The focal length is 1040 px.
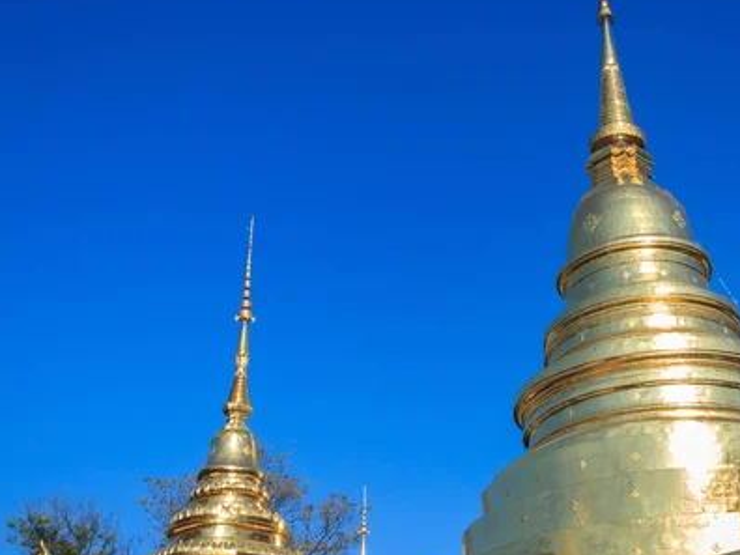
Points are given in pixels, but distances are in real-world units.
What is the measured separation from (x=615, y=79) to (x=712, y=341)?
5186mm

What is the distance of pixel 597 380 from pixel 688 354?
92cm

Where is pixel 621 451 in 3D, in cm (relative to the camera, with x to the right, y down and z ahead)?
(222, 153, 907)

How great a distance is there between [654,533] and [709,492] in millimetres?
588

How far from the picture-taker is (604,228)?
11845 mm

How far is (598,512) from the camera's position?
8.77 meters

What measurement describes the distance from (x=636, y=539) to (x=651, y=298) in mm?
2994

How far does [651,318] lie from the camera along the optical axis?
34.0ft

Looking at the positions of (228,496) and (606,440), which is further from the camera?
(228,496)

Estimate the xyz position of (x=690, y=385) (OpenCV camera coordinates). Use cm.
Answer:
(304, 103, 970)

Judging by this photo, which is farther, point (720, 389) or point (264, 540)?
point (264, 540)

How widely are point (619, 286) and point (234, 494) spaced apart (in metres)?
6.30

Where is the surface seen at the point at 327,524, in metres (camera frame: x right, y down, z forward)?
(-0.93, 5.52, 23.39)

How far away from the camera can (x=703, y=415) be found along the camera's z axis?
944 centimetres

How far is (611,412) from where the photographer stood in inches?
385

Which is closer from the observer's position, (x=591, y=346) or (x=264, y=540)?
(x=591, y=346)

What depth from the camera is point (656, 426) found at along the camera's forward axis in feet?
30.5

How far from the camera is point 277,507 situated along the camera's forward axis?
23.2 meters

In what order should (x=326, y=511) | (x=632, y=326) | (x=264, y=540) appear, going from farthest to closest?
(x=326, y=511) > (x=264, y=540) > (x=632, y=326)

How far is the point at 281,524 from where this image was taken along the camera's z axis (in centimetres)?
1430

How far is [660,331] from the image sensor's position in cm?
1020

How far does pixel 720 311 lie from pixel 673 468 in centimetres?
270

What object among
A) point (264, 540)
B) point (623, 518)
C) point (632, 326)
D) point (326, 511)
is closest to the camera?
point (623, 518)
